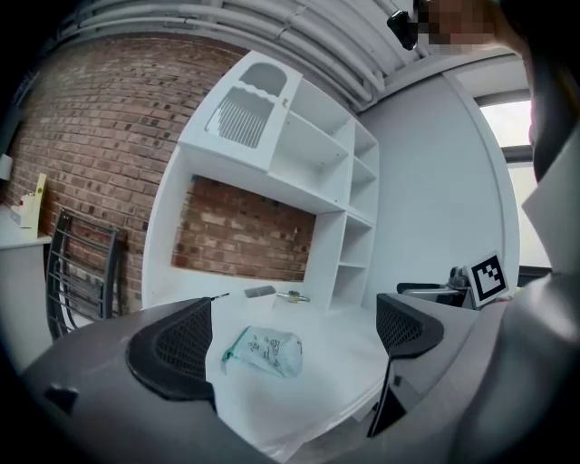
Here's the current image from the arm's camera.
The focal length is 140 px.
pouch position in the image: (264,351)
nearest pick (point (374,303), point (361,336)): Point (361,336)
